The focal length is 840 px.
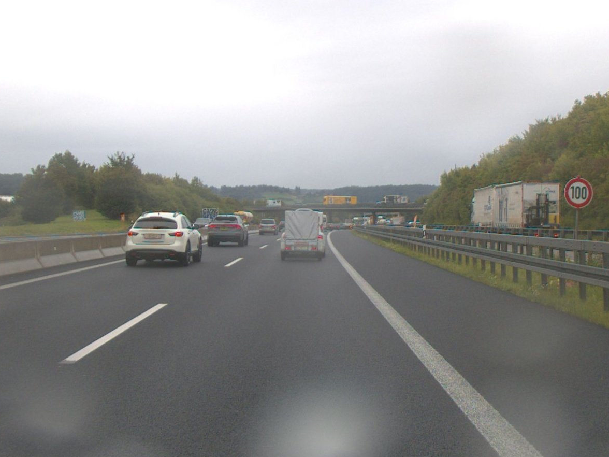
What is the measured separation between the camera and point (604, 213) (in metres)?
63.3

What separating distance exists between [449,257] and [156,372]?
24919 millimetres

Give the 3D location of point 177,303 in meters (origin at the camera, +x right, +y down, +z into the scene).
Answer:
(-2.30, 1.31, 15.26)

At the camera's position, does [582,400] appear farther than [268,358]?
No

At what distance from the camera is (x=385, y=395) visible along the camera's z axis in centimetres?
741

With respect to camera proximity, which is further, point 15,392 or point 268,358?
point 268,358

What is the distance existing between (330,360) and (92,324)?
14.8ft

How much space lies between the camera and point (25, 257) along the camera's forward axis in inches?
879

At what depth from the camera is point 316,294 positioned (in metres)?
17.3

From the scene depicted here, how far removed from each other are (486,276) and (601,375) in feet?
45.0

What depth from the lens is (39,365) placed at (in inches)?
342

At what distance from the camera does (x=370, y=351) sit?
9.87 metres

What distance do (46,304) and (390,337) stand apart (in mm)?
6780

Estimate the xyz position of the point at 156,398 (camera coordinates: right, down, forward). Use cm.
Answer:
(-126, 138, 714)

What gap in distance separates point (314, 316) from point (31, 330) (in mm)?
4283

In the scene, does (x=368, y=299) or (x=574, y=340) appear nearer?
(x=574, y=340)

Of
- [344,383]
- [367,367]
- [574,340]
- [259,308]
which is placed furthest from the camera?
[259,308]

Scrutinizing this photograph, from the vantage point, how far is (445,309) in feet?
48.0

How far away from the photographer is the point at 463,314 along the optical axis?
1392 cm

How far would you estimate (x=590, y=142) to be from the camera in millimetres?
73622

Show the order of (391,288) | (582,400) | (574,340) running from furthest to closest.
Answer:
1. (391,288)
2. (574,340)
3. (582,400)

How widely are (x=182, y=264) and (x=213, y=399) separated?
1856cm

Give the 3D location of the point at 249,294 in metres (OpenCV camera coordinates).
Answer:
(-1.10, 1.27, 16.92)
